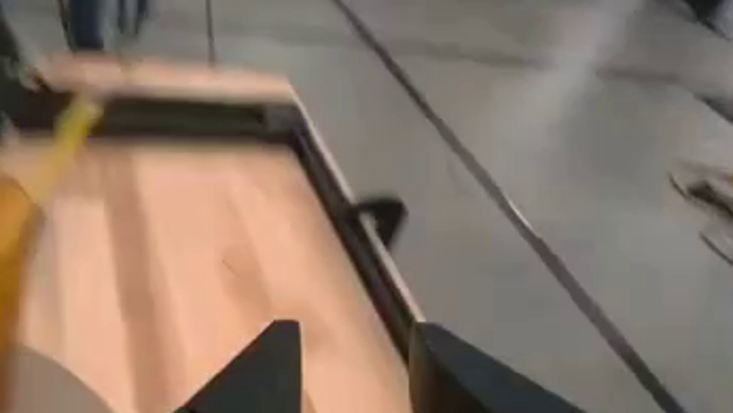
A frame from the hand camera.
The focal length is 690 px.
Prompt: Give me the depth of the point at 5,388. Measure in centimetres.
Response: Roughly 39.6 cm.

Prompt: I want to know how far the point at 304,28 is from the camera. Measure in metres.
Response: Roughly 3.277 m.

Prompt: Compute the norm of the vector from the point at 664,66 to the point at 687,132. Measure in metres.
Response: Roughly 0.950 m.

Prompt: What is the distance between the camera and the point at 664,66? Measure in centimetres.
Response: Roughly 451.9 cm.

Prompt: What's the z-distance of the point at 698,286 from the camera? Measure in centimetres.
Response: Roughly 254.6 cm.

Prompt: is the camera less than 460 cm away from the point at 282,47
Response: Yes.

